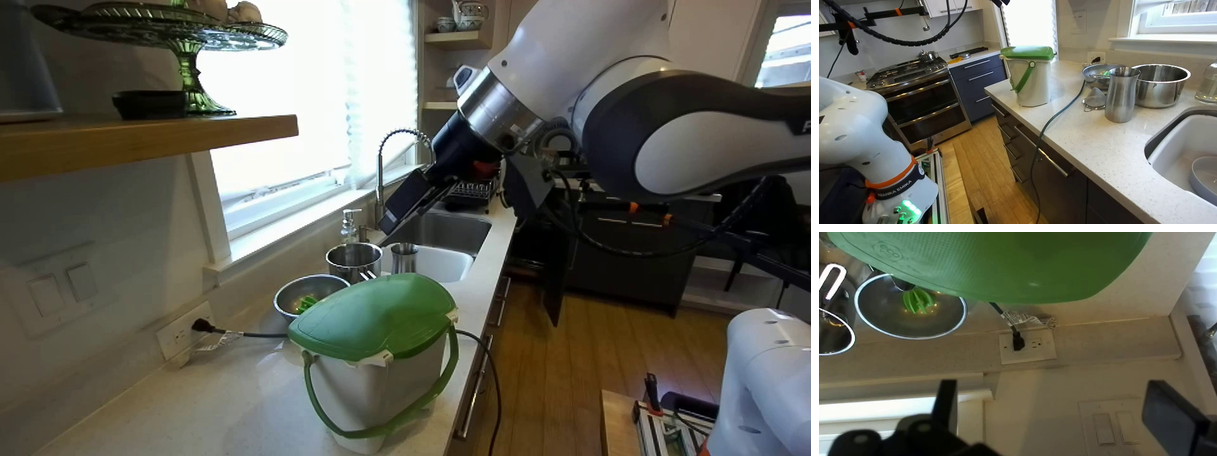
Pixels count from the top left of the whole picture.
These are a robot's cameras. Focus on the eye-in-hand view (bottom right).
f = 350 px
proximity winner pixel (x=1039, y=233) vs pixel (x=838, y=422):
Pixel (x=1039, y=233).
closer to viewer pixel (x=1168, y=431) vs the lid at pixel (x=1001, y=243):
Pixel (x=1168, y=431).
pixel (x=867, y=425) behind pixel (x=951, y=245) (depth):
51.8 cm.
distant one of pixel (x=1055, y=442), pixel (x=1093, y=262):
Pixel (x=1055, y=442).
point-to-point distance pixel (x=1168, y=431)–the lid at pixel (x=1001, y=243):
19.3 cm.
